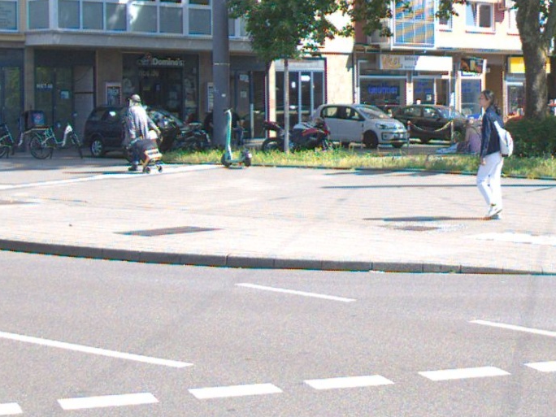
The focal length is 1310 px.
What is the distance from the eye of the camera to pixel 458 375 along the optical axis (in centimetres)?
733

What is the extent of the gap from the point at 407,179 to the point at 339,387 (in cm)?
1615

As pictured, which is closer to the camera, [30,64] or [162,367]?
[162,367]

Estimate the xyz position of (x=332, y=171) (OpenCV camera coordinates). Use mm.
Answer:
(1020, -652, 24867)

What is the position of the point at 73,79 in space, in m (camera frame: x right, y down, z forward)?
(-6.51, -3.96, 42.55)

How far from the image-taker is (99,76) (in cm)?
4322

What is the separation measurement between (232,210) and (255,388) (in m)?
12.1

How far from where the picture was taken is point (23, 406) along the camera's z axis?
6.76 m

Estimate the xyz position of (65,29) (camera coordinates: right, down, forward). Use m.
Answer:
(-6.45, -5.21, 40.40)

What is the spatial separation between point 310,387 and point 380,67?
46.6m

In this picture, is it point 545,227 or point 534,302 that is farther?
point 545,227

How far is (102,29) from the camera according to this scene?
41.4 metres

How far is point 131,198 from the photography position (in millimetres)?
21467

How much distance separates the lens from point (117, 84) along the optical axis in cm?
4353

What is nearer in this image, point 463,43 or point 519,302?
point 519,302

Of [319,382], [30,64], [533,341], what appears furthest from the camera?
[30,64]

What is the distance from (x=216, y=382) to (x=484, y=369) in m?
1.51

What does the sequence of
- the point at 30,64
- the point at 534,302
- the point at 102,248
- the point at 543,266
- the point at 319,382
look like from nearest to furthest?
the point at 319,382 → the point at 534,302 → the point at 543,266 → the point at 102,248 → the point at 30,64

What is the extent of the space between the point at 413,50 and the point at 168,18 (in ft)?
48.8

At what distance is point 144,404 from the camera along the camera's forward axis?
676cm

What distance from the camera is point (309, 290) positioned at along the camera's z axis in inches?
437

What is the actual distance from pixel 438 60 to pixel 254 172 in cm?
3178

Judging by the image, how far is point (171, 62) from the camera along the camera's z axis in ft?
149
